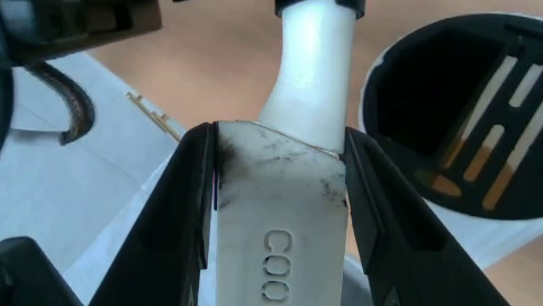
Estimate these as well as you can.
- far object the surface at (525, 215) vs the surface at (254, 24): surface at (254, 24)
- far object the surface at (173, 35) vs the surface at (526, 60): surface at (173, 35)
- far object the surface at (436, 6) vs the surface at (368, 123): surface at (436, 6)
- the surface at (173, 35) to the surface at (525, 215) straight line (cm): 61
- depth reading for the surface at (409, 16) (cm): 55
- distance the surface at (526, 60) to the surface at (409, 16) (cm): 34
